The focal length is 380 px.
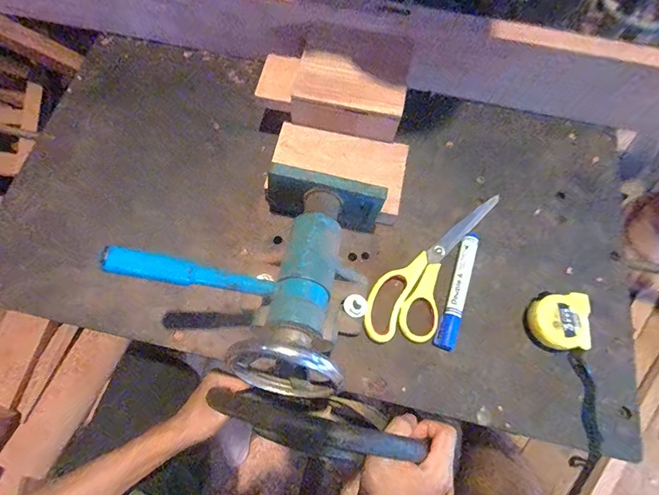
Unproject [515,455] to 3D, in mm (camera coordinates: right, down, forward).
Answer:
(278, 312, 592)

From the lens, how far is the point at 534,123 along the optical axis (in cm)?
53.4

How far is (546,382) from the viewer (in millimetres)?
412

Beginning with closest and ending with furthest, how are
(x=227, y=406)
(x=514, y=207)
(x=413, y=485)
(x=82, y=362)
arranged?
(x=413, y=485)
(x=227, y=406)
(x=514, y=207)
(x=82, y=362)

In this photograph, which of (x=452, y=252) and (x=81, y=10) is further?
(x=81, y=10)

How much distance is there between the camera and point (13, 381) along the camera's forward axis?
779mm

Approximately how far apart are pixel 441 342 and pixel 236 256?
244 mm

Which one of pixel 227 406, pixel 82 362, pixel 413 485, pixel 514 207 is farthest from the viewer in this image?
pixel 82 362

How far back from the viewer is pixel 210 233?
44.5 cm

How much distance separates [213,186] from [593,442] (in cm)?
49.2

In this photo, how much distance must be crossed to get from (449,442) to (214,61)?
0.57m

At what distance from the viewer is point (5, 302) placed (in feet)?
1.29

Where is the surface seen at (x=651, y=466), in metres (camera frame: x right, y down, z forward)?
(0.727, 0.497, 0.916)

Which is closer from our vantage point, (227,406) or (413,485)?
(413,485)

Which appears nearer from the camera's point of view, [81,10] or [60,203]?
[60,203]

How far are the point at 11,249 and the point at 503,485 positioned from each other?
2.236 feet

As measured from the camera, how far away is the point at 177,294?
41.0 centimetres

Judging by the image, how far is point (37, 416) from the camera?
779mm

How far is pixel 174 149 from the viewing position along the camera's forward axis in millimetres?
487

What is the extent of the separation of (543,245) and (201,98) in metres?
0.48

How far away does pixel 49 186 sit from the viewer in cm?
45.2

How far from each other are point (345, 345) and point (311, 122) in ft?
0.87

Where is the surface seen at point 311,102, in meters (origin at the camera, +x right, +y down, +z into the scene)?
(-0.022, -0.169, 0.443)
